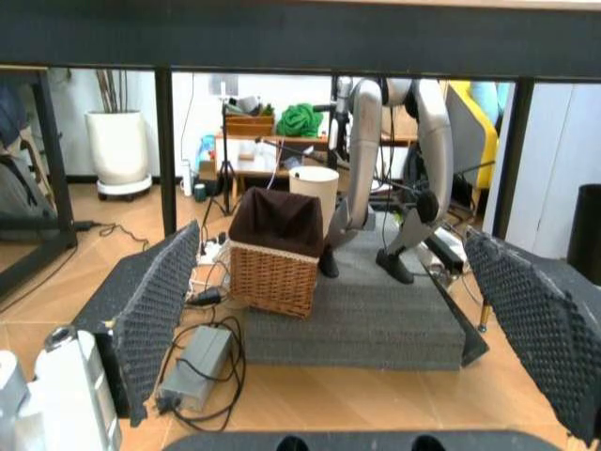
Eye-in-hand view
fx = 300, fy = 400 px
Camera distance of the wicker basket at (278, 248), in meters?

Maybe 1.013 meters.

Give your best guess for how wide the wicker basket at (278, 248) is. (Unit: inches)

It measures about 12.0 inches.

